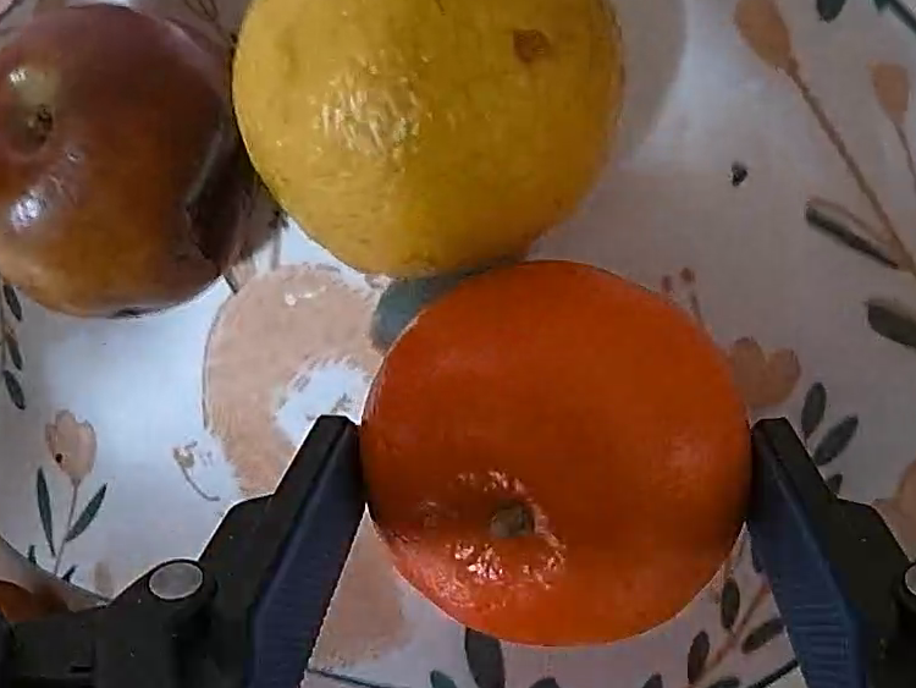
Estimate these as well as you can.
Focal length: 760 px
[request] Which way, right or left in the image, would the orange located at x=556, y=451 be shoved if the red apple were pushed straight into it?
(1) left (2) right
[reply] 2
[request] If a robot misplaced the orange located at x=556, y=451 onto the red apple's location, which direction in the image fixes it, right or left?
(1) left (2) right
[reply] 2
